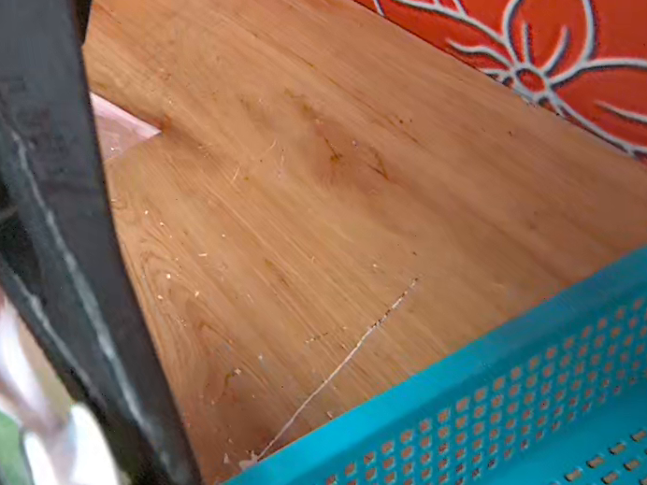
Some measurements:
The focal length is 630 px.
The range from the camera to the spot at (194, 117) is 0.581 m.
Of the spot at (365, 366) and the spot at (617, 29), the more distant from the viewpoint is the spot at (617, 29).
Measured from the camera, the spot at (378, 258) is 0.505 m away.
